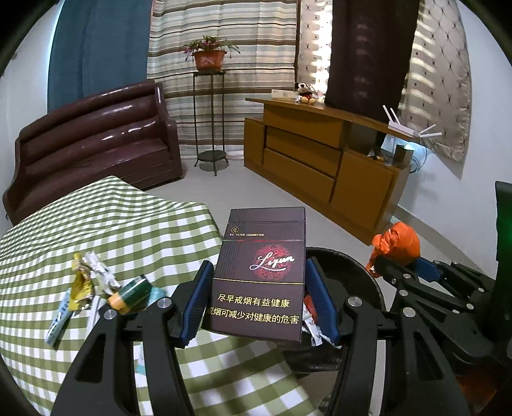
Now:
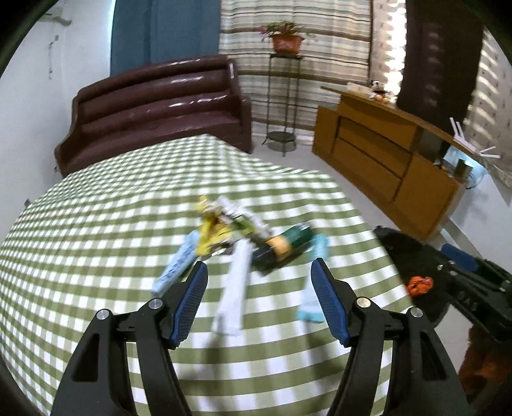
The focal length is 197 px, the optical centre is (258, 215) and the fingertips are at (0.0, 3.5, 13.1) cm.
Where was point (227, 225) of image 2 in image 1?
[90, 281]
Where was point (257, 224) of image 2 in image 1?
[105, 280]
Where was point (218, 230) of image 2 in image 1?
[83, 286]
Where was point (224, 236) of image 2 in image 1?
[86, 292]
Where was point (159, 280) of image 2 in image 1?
[48, 332]
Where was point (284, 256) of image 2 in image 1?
[123, 313]
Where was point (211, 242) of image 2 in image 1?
[78, 298]
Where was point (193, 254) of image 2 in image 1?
[67, 309]
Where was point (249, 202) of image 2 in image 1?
[114, 254]
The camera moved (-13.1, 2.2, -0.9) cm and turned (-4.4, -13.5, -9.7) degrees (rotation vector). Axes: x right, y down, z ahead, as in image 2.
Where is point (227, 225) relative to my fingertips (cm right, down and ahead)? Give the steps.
In image 1: (90, 281)
Lens distortion: too large to triangulate
Estimated depth: about 21.0 cm
Right of the camera = (x - centre x) * depth / focal length = (227 - 258) * 21.0 / 197 = -3.3 cm
Down from the camera = (y - centre y) * depth / focal length = (225 - 215) * 21.0 / 197 = 1.1 cm
From the fingertips = (right, down, depth) - fingertips = (-3.3, 1.1, 21.0) - (0.0, 3.5, 13.1) = (-3.3, -2.4, 7.9) cm
Between the fingers? no
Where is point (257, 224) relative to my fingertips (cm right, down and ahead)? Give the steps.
In image 1: (105, 280)
Lens distortion: too large to triangulate
Estimated depth: about 20.1 cm
Right of the camera = (x - centre x) * depth / focal length = (257 - 258) * 20.1 / 197 = -0.1 cm
Down from the camera = (y - centre y) * depth / focal length = (224 - 215) * 20.1 / 197 = 0.9 cm
From the fingertips = (right, down, depth) - fingertips = (-0.1, 0.9, 20.1) - (0.0, 3.5, 13.1) = (-0.1, -2.6, 7.0) cm
Between the fingers? no
